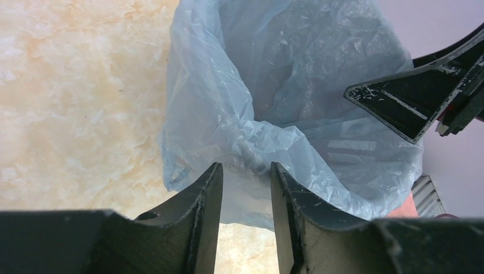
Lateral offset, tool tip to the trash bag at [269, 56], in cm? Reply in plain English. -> Should be 3.2 cm right.
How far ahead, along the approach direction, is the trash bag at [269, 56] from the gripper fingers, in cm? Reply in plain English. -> 22.4 cm ahead.
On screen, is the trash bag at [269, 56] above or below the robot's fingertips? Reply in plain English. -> In the image, the trash bag at [269, 56] is above the robot's fingertips.
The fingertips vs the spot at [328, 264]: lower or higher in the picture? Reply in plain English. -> In the picture, the fingertips appear higher than the spot at [328, 264].
